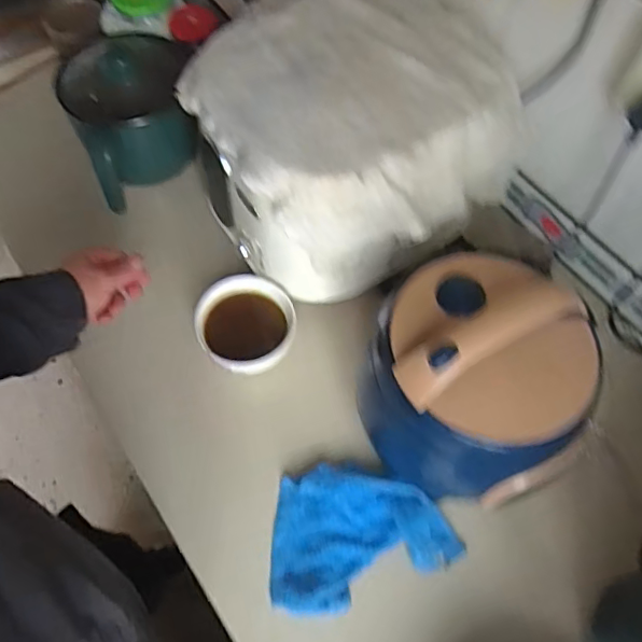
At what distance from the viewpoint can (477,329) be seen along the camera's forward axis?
48.0cm

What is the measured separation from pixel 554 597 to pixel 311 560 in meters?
0.241

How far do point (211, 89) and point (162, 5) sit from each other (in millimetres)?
283

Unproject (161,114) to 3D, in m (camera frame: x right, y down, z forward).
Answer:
(-0.184, -0.238, 0.692)

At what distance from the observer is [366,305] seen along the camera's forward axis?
69.0 centimetres

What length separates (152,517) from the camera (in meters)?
1.367

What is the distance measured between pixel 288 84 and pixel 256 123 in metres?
0.057

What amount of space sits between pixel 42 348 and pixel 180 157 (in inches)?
13.23

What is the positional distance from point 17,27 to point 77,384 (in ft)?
2.686

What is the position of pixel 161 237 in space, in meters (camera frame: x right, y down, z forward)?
(-0.209, -0.109, 0.783)

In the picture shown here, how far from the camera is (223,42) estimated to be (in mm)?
628

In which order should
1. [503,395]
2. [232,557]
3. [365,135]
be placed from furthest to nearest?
[232,557] > [365,135] > [503,395]

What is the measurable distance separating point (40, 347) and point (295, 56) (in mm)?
375

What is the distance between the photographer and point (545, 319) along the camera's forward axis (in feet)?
1.602

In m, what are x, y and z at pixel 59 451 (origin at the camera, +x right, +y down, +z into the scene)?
(-0.598, 0.300, 1.374)

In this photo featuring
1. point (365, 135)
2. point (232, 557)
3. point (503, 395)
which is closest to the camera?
point (503, 395)

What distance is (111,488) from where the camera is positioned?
4.475ft

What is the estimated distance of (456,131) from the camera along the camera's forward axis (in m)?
0.579

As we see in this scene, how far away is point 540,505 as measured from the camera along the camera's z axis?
24.68 inches

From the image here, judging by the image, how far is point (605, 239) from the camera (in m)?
0.660

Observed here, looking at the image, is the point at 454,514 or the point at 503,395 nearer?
the point at 503,395

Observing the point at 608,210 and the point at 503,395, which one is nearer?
the point at 503,395

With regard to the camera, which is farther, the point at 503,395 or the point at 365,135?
the point at 365,135
